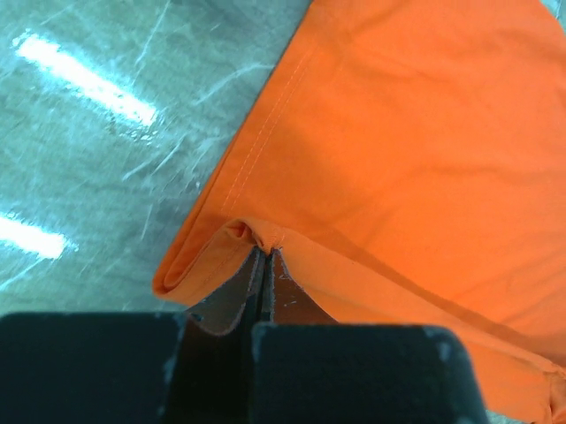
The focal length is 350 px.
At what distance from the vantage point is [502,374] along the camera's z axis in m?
0.351

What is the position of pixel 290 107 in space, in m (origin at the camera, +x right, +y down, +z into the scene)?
(0.005, -0.066, 0.213)

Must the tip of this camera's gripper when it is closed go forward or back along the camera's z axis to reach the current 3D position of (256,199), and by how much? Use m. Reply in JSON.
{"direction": "forward", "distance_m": 0.064}

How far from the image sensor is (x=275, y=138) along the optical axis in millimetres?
212

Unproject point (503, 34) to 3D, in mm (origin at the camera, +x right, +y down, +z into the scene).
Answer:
(183, -148, 282)

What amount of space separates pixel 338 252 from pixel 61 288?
170 mm

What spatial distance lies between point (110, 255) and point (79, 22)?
0.377 feet

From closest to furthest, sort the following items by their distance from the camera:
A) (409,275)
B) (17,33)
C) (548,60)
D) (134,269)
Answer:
(17,33) < (134,269) < (409,275) < (548,60)

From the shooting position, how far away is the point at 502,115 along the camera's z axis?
0.299 m

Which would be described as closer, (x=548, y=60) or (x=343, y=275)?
(x=343, y=275)

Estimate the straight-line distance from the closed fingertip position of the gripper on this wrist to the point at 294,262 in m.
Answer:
0.070

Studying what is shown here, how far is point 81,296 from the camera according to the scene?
181 millimetres

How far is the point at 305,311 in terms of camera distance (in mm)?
82

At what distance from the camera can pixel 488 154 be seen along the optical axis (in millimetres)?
300

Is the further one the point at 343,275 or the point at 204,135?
the point at 343,275

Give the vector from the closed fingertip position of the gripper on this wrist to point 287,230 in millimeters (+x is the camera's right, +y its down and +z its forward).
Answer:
(10, -8, 68)

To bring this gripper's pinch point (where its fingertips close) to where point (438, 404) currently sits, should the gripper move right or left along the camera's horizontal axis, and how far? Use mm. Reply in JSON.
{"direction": "right", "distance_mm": 19}

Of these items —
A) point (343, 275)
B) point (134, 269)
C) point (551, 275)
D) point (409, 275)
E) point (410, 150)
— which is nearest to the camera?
point (134, 269)

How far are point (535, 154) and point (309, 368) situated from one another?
1.281 ft

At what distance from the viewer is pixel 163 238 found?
195 millimetres

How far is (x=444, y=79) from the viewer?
0.861 ft

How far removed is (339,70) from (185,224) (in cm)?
13.8

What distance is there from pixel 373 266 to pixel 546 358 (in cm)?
31.4

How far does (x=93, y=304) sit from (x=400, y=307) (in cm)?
21.5

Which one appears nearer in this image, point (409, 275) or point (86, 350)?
point (86, 350)

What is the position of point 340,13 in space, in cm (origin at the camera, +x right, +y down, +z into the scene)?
(3.7, -12.6, 21.6)

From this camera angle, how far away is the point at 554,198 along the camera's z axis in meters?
0.357
